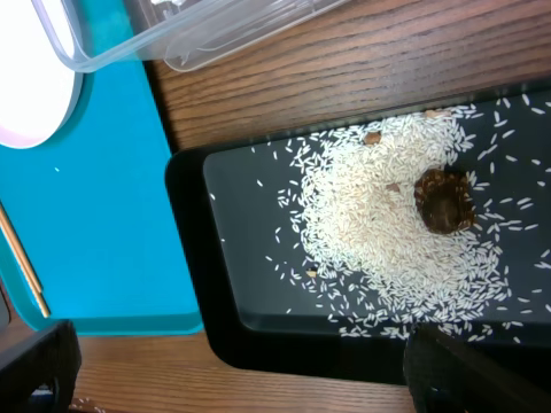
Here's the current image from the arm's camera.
How much should the end effector move right or left, up or down, and forward or back to get to the white plate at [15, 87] (centimetres)?

Left by 22.5 cm, up by 2.5 cm, forward by 30.8 cm

lateral offset of the teal tray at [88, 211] from the gripper fingers (centimetres)?

Left by 15.8 cm

